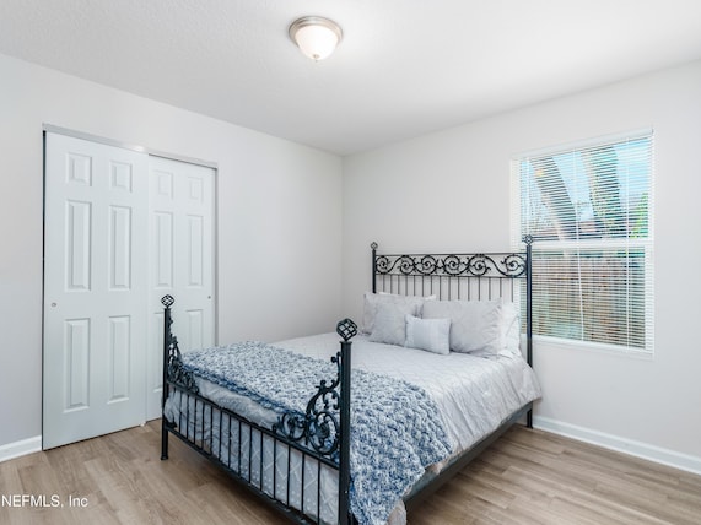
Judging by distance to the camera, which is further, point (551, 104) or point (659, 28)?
point (551, 104)

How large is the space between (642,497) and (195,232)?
361cm

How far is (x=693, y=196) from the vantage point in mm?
2489

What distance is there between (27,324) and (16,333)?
76 millimetres

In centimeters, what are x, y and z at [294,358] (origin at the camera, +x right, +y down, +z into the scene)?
(-38, 64, 258)

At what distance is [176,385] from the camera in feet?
8.28

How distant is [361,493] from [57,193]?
9.05 feet

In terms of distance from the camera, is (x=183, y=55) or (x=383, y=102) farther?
(x=383, y=102)

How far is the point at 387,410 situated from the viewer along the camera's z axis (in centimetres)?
175

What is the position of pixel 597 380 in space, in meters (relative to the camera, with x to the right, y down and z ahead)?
(1.81, 0.87, 2.87)

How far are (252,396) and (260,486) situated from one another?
0.43 metres

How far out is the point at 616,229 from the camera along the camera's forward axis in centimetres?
282

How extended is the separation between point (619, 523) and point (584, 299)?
1500mm

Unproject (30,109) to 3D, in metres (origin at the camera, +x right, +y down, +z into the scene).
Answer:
(-2.15, -1.03, 2.57)

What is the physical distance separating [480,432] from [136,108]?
3.39 m

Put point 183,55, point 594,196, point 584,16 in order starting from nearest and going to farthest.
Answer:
point 584,16 < point 183,55 < point 594,196

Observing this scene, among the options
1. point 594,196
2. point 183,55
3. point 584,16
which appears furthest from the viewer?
point 594,196

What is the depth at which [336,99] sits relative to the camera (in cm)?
310

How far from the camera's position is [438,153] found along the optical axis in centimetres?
377

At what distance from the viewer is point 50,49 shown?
7.86 feet

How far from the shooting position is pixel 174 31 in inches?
86.5

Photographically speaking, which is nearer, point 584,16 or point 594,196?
point 584,16

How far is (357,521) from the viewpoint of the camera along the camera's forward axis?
59.5 inches
